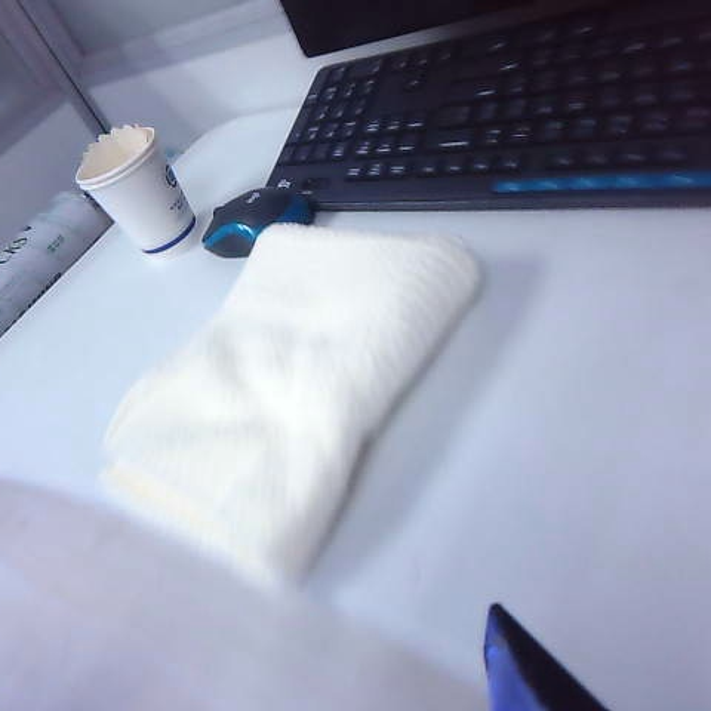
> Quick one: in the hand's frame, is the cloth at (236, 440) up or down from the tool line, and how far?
128 mm down
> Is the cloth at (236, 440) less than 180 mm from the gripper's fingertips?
No
